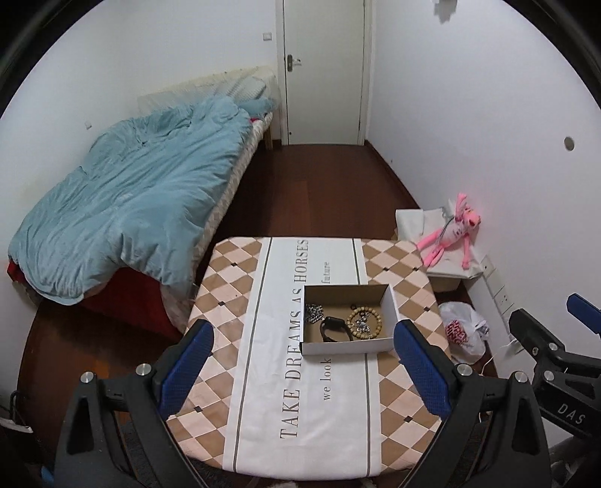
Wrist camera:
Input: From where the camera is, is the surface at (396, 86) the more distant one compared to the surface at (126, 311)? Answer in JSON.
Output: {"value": true}
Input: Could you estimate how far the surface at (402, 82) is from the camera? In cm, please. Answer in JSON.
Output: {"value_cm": 123}
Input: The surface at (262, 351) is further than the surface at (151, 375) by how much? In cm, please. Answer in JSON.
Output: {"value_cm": 36}
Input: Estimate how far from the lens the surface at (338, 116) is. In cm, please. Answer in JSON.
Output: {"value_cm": 214}
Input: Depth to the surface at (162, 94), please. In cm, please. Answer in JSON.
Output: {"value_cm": 167}
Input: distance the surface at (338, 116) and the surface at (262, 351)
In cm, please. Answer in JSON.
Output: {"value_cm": 245}
